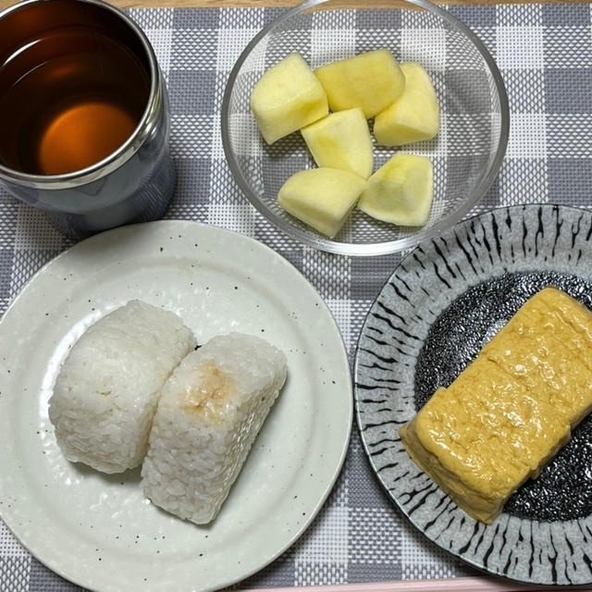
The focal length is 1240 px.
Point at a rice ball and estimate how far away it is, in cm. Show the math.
Position in the image: (116, 385)
Opposite edges: (79, 461), (156, 307)
Apparent span = √((156 - 79)² + (461 - 307)²) = 172 px
True span ≈ 7.9 cm
Depth = focal length × true span / apparent span = 1240 × 7.9 / 172 = 57.0 cm
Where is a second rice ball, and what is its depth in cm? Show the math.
Position in the image: (210, 424)
Opposite edges: (167, 511), (252, 337)
Apparent span = √((252 - 167)² + (511 - 337)²) = 194 px
True span ≈ 8.8 cm
Depth = focal length × true span / apparent span = 1240 × 8.8 / 194 = 56.2 cm
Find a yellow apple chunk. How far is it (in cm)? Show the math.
Position in the image: (287, 98)
Opposite edges: (264, 138), (307, 64)
Apparent span = √((307 - 264)² + (138 - 64)²) = 86 px
True span ≈ 4.2 cm
Depth = focal length × true span / apparent span = 1240 × 4.2 / 86 = 60.6 cm
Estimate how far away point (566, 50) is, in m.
0.649
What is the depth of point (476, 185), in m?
0.616
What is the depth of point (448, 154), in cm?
62.8
